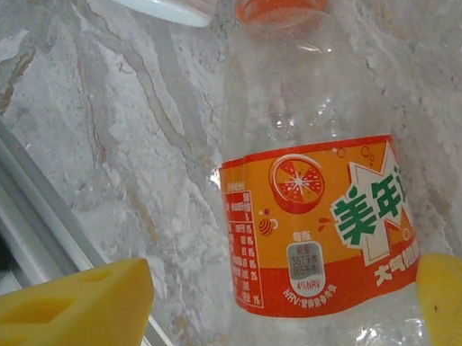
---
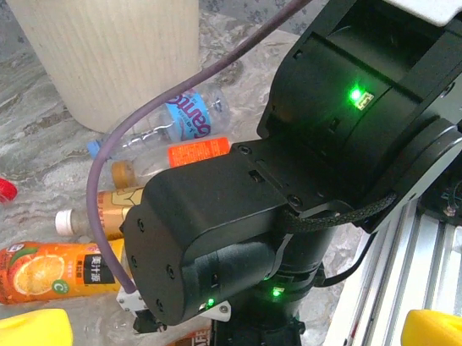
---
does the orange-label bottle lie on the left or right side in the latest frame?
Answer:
Left.
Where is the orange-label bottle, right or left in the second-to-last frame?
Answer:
Right.
